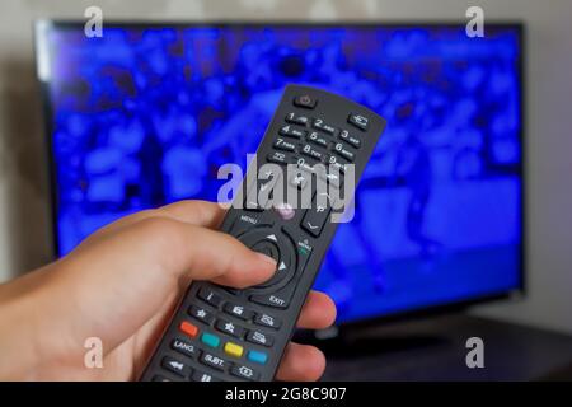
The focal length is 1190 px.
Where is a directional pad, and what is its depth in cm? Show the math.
Position in the image: (273, 251)
Opposite edges: (257, 229), (289, 279)
Span in pixels = √((289 − 257)² + (279 − 229)²) = 59 px
Actual span ≈ 2.7 cm
Depth = focal length × actual span / span in pixels = 1190 × 2.7 / 59 = 54.5 cm
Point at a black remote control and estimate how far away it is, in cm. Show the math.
Position in the image: (273, 233)
Opposite edges: (200, 380), (345, 98)
Span in pixels = √((345 − 200)² + (380 − 98)²) = 317 px
Actual span ≈ 14.5 cm
Depth = focal length × actual span / span in pixels = 1190 × 14.5 / 317 = 54.4 cm
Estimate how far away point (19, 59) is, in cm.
68.0
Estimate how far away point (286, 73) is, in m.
0.730
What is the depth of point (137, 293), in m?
0.515
